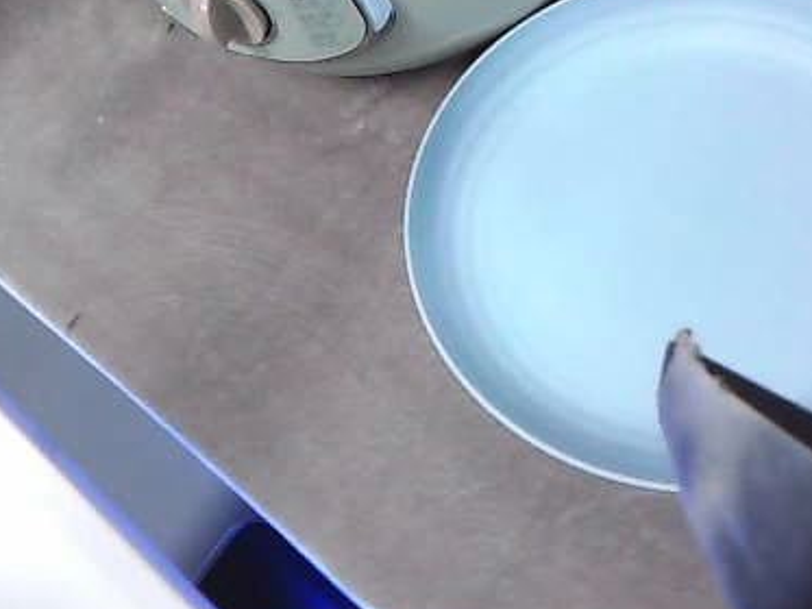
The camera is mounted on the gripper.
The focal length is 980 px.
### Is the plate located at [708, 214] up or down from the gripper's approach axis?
down

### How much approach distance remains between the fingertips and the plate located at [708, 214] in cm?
about 22.1 cm

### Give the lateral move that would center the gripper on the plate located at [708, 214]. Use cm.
right 14.4 cm

